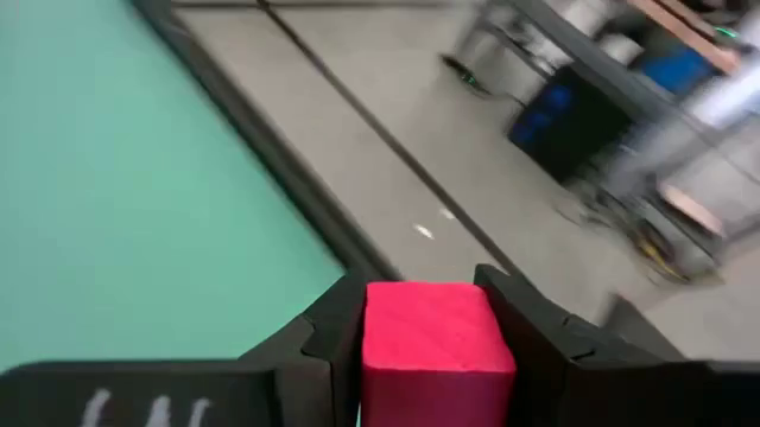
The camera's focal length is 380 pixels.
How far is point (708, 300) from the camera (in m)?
2.05
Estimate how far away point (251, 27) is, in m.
1.79
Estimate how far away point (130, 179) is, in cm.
21.2
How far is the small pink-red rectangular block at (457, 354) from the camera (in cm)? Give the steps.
Actual size ≈ 3.1 cm
Endpoints: (361, 354), (512, 354)
Size in pixels = 512 − 361 = 151 px
Depth = focal length × actual size ÷ size in pixels = 380 × 3.1 ÷ 151 = 7.8 cm
